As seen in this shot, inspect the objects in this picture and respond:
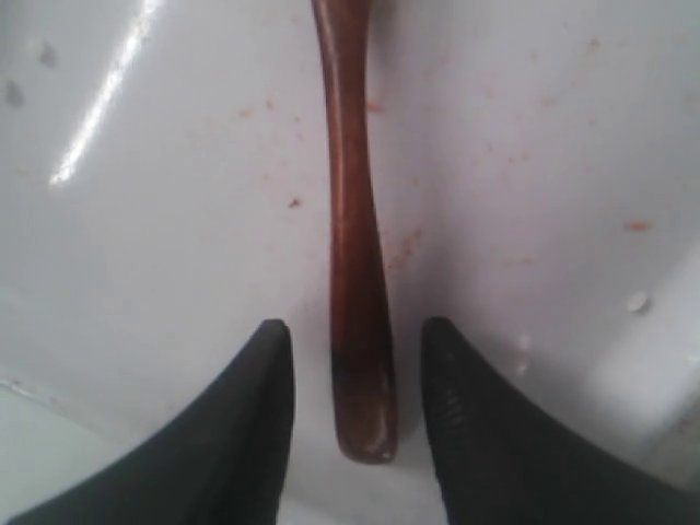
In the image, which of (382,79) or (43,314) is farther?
(43,314)

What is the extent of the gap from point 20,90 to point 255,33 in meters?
0.057

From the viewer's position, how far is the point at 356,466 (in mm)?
139

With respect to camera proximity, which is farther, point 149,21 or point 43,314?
point 43,314

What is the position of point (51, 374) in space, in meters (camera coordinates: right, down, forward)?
(-0.077, 0.035, 0.141)

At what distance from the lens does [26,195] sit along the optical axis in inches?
5.11

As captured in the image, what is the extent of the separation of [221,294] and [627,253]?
0.312 ft

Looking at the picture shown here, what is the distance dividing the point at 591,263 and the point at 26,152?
0.436ft

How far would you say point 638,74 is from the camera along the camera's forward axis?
114 mm

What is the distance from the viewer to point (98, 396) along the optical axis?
0.468 feet

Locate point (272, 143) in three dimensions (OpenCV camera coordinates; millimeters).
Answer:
(-17, -21, 122)

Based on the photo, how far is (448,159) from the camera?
12.0cm

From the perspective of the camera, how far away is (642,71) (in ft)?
0.373

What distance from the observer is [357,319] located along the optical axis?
0.110 m

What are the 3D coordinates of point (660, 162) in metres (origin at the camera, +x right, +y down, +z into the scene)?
(0.067, -0.016, 0.118)

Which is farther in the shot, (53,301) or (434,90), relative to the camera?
(53,301)

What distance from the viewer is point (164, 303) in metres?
0.135

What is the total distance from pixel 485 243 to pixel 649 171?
0.038 metres

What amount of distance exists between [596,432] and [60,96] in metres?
0.151

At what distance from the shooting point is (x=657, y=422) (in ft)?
0.433

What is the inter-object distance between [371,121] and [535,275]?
52 millimetres
